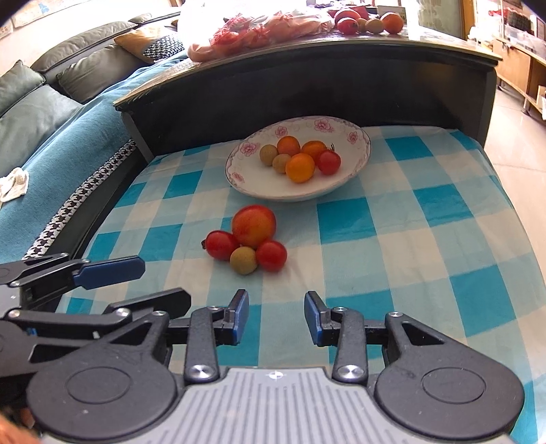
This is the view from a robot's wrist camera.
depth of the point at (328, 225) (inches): 10.3
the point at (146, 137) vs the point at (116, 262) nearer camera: point at (116, 262)
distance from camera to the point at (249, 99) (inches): 13.8
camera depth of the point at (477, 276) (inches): 6.8
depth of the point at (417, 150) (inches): 11.7
